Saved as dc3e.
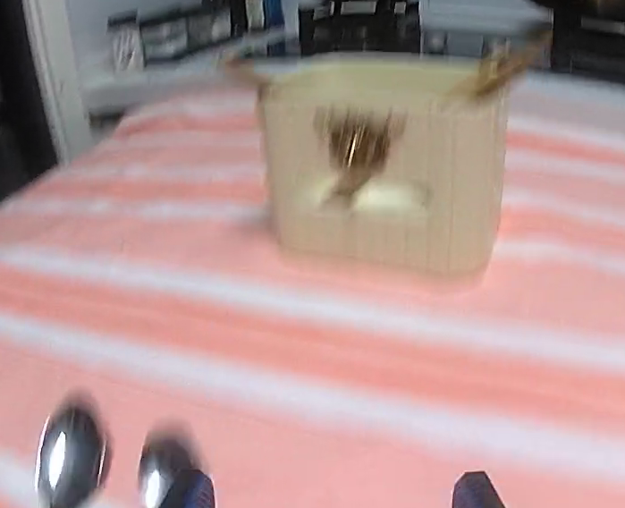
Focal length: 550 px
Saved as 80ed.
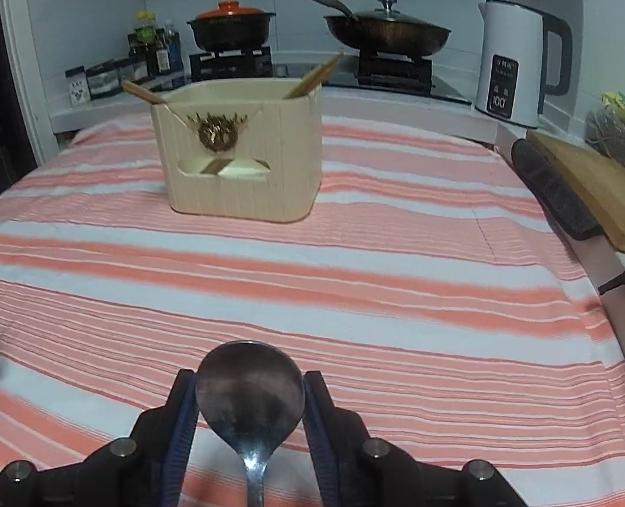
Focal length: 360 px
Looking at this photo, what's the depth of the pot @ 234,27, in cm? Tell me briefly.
The depth of the pot @ 234,27 is 77.7 cm.
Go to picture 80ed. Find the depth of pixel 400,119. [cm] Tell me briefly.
In camera coordinates, pixel 400,119 has a depth of 62.4 cm.
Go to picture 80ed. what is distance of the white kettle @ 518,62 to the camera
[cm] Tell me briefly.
The white kettle @ 518,62 sits 51.5 cm from the camera.
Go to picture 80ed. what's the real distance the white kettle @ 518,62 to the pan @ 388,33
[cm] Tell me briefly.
The 3D distance between the white kettle @ 518,62 and the pan @ 388,33 comes to 30.1 cm.
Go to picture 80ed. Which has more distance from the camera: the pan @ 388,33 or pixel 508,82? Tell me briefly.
Of the two, pixel 508,82 and the pan @ 388,33, the farther is the pan @ 388,33.
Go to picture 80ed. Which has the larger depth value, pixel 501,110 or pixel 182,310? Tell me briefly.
When pixel 501,110 and pixel 182,310 are compared by camera distance, the farther is pixel 501,110.
